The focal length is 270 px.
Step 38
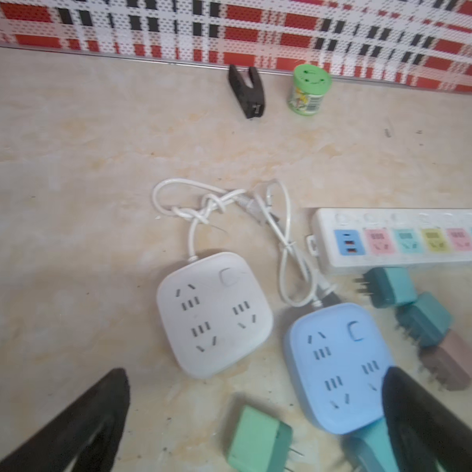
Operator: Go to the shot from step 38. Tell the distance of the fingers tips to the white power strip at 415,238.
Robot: About 33.0 centimetres
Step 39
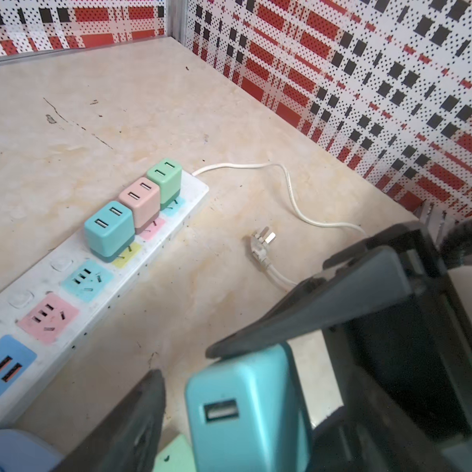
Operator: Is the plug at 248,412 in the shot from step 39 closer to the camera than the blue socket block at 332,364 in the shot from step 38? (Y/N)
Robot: Y
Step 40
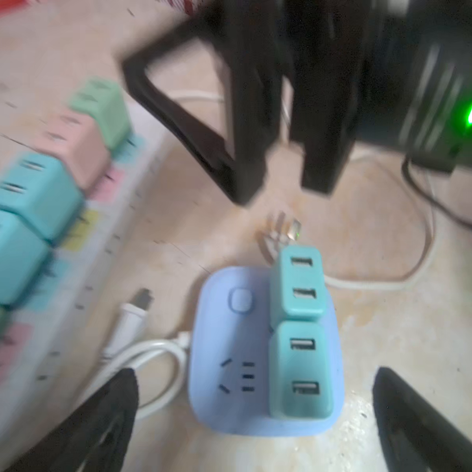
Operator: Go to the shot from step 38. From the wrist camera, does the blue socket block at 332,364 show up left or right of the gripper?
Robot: Right
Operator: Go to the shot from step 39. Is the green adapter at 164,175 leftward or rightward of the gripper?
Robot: Left
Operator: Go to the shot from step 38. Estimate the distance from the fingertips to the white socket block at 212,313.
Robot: About 16.5 centimetres
